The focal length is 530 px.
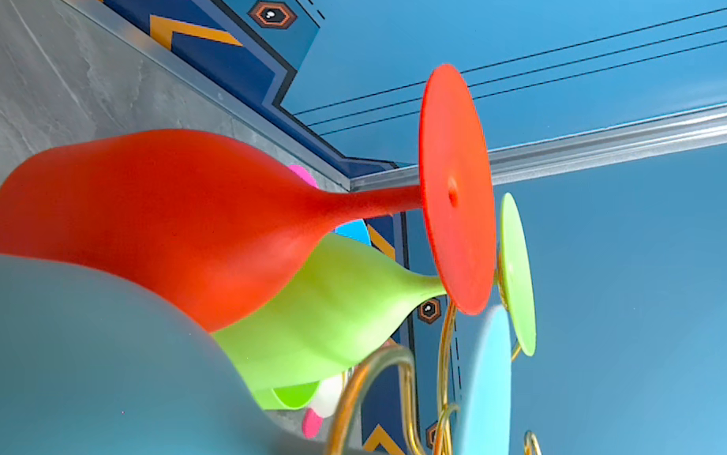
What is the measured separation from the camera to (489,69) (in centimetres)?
66.1

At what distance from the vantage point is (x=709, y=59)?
63.2cm

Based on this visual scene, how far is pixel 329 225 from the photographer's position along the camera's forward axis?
7.46 inches

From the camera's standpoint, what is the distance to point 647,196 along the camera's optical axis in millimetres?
801

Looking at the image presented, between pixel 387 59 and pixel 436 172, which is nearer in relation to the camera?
pixel 436 172

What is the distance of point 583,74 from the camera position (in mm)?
671

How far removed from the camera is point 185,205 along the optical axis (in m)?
0.182

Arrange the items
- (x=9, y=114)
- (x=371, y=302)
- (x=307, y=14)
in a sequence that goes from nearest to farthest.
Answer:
(x=371, y=302)
(x=9, y=114)
(x=307, y=14)

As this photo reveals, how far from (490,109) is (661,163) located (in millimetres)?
310

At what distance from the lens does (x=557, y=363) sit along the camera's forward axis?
80.9 centimetres

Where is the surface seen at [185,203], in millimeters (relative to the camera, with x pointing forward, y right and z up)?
(182, -55, 7)

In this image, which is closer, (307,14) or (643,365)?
(307,14)

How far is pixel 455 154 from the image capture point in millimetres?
165

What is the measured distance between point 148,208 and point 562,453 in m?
0.779

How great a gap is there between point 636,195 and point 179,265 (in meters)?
0.808

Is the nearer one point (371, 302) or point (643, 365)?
point (371, 302)

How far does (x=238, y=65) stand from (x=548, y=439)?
66.3cm

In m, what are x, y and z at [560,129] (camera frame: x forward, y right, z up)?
(0.815, 0.320, 0.148)

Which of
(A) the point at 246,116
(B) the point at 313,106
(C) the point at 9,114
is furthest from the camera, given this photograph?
(B) the point at 313,106

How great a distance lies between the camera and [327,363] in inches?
10.90

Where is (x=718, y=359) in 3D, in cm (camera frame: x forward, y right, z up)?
(71.2, 52.6, -18.3)

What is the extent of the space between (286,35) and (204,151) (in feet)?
1.427

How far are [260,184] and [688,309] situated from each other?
77.8 centimetres
